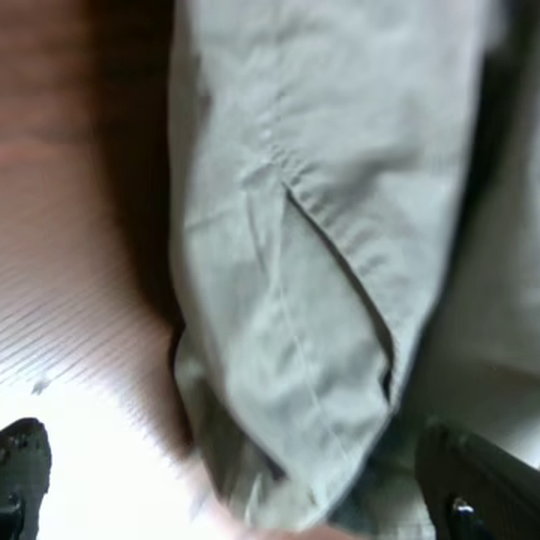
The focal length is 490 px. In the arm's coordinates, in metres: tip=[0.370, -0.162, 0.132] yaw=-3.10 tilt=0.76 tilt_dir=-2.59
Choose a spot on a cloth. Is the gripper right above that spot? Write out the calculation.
Cloth: pixel (401, 180)
Where the gripper would land: (22, 322)
Gap right in the image ≈ 0.152 m
Gap up in the image ≈ 0.061 m
Image right, in the arm's axes = (cos(yaw), sin(yaw)) = (cos(-3.10), sin(-3.10)) = (-0.999, -0.042)
Image up, in the arm's axes = (-sin(yaw), cos(yaw)) = (0.042, -0.999)
Move = gap right · image right + gap up · image up = 0.152 · (-0.999, -0.042) + 0.061 · (0.042, -0.999) = (-0.149, -0.067) m
Target = tip + move = (0.370, -0.162) + (-0.149, -0.067) = (0.221, -0.229) m
Length of the move = √((-0.149)² + (-0.067)²) = 0.163 m
Lined up (within 0.02 m)? 0.163 ≥ 0.02, so no
